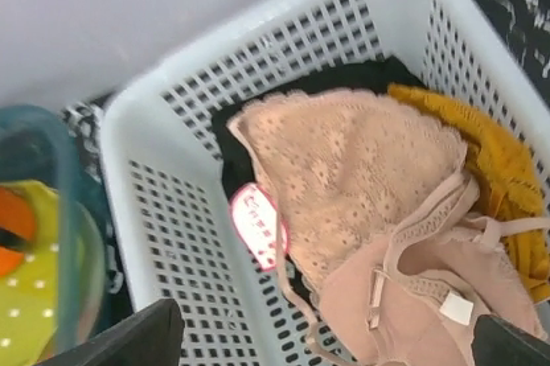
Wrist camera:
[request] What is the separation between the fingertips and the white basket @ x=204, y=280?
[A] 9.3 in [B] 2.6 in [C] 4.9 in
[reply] [A]
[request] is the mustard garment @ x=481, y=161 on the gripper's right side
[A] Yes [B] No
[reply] [A]
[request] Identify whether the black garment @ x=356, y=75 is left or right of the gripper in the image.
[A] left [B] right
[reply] [B]
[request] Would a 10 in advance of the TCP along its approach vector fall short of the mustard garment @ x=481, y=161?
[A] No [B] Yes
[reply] [A]
